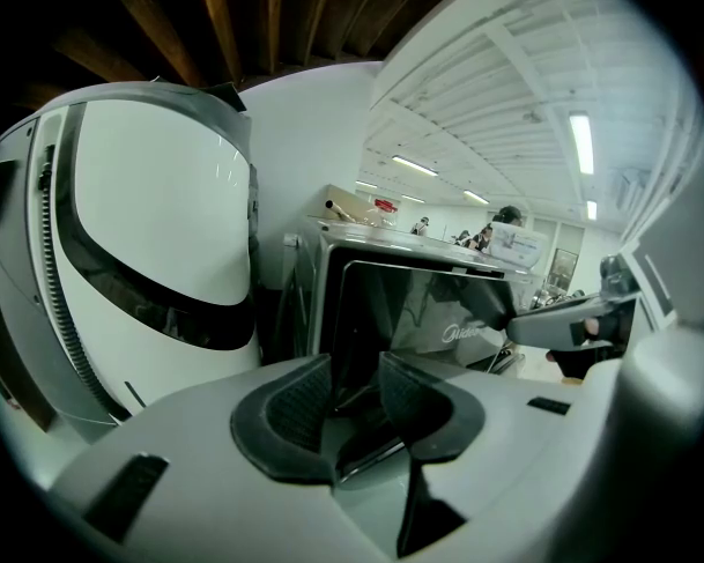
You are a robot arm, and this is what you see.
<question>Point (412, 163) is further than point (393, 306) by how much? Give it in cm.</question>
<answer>284.2</answer>
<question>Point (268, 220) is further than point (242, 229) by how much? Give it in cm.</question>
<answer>94.4</answer>
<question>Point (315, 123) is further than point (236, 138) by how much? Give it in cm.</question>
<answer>86.3</answer>
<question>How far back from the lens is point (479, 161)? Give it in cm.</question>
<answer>242.4</answer>
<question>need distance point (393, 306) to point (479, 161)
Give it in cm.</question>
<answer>403.4</answer>
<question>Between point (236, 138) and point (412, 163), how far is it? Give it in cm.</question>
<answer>373.9</answer>
